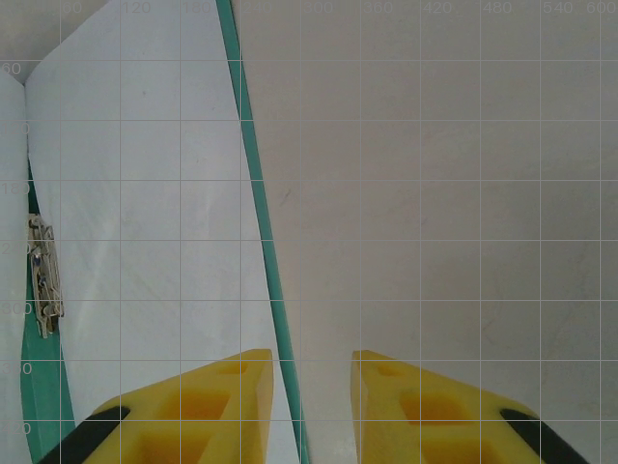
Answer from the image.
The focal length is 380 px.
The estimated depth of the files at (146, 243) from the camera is 226 mm.
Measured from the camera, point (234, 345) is 192 mm away.
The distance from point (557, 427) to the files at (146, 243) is 213 mm.
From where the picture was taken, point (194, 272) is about 205 mm away.
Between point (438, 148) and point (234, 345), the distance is 134 mm.
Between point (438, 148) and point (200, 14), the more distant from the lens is point (200, 14).
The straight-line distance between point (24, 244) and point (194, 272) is 194 mm.
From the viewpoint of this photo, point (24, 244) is 303 mm away.
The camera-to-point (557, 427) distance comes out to 120 mm.
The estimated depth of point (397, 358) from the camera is 147 mm.
